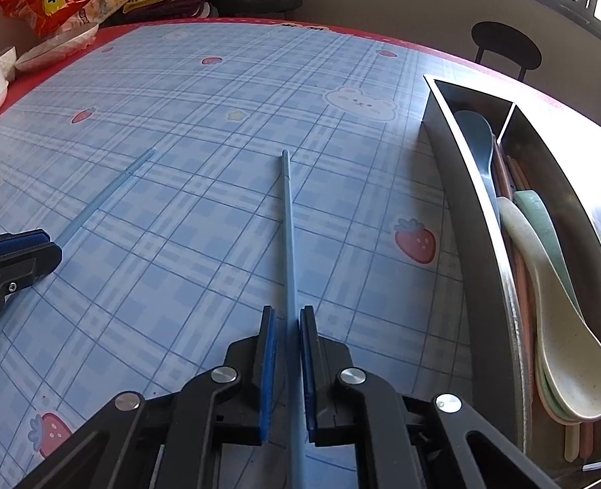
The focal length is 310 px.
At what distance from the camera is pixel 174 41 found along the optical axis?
1.239 ft

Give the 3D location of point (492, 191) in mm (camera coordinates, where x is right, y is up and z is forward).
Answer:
(116, 31, 162)

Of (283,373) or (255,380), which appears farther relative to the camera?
(283,373)

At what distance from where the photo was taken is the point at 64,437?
0.293 ft

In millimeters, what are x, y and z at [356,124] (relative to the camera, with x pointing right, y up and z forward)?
(45, 94, 231)

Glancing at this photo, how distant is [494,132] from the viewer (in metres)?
0.233

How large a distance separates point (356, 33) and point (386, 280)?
0.433m

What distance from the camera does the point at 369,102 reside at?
25.6 cm

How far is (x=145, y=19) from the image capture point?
56.9cm

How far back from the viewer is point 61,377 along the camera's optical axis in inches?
4.17

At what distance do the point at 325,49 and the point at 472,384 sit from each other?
0.387 m

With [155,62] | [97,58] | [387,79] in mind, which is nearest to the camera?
[387,79]

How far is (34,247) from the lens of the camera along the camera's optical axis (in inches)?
4.85

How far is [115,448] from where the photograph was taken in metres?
0.045

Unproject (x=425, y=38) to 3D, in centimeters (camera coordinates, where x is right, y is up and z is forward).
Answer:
(46.6, 74.2, 89.7)

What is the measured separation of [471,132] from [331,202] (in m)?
0.135

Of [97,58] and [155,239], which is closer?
[155,239]

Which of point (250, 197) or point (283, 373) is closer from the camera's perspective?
point (283, 373)

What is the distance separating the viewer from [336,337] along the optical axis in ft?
0.427

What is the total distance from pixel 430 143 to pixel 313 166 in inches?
3.92

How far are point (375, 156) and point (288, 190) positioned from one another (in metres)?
0.072

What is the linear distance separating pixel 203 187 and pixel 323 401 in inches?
5.76

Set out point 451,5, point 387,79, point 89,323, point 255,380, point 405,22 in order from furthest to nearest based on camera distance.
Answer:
1. point 405,22
2. point 451,5
3. point 387,79
4. point 89,323
5. point 255,380
